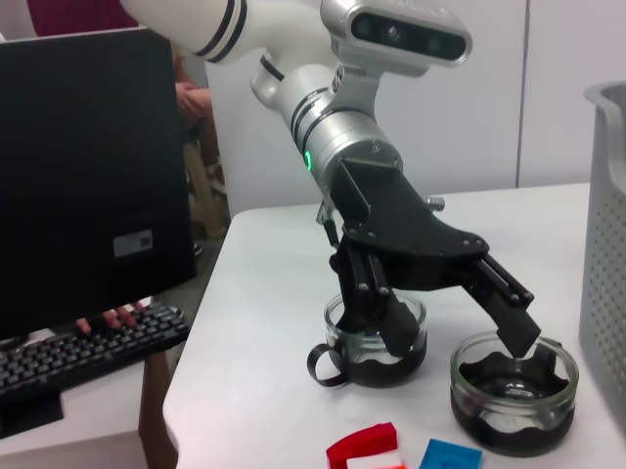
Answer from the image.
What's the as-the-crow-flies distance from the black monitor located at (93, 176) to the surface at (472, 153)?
475 mm.
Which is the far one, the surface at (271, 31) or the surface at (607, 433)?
The surface at (271, 31).
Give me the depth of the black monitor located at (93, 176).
711 mm.
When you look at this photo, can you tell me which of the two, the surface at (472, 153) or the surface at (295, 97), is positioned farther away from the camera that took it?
The surface at (472, 153).
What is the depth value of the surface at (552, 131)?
752 mm.
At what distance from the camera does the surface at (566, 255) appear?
591 mm.
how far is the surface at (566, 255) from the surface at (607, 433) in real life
251 mm.
